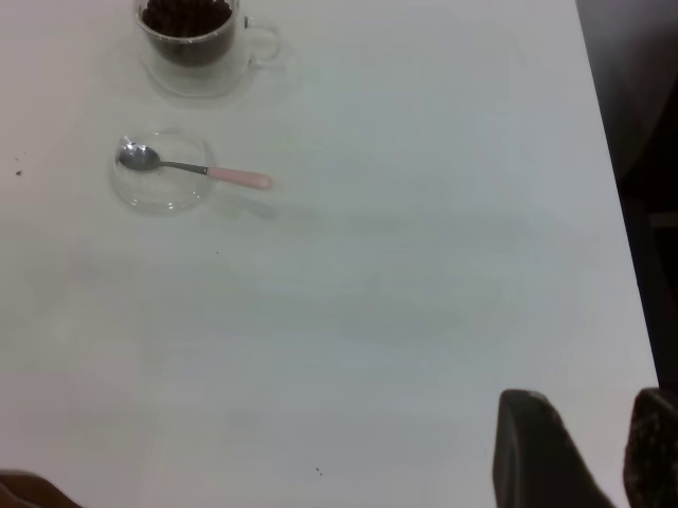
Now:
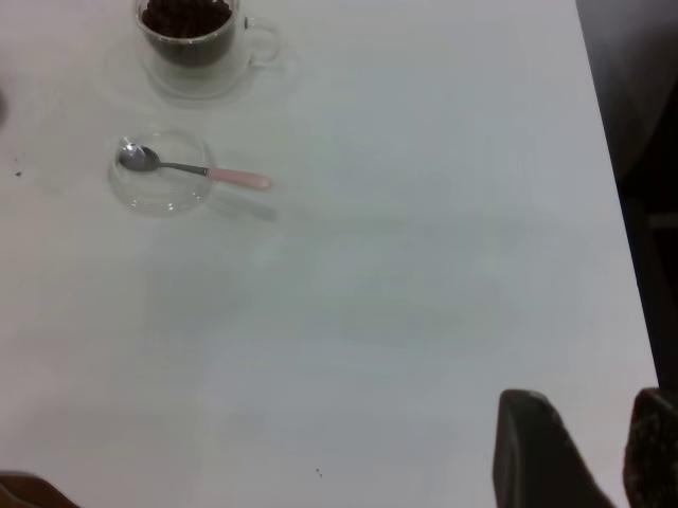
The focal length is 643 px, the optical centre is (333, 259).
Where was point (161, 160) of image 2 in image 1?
[161, 159]
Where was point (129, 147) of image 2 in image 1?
[130, 146]
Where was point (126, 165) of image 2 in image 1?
[126, 164]
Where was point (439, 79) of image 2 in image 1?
[439, 79]
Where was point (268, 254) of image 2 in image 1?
[268, 254]
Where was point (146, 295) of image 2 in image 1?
[147, 295]
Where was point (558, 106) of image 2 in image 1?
[559, 106]
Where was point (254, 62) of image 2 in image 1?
[255, 62]
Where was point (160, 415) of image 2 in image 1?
[160, 414]
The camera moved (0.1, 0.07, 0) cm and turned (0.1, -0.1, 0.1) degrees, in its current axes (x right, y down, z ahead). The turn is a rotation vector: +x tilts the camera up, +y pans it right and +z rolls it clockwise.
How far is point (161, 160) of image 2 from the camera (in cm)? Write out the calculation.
Match in image 1: (161, 159)
Lens distortion: small
Corrected for the turn = (161, 159) rotated by (-0.1, 0.1, -0.1) degrees = (162, 160)
Parallax in x = 162 - 161 = 1 px, too small to triangulate
Depth by eye ≈ 55.9 cm
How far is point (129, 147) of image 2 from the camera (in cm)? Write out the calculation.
Match in image 1: (130, 146)
Lens distortion: small
Corrected for the turn = (130, 146) rotated by (-0.1, 0.1, -0.1) degrees = (131, 148)
Parallax in x = 131 - 129 = 2 px, too small to triangulate
Depth by eye ≈ 55.7 cm
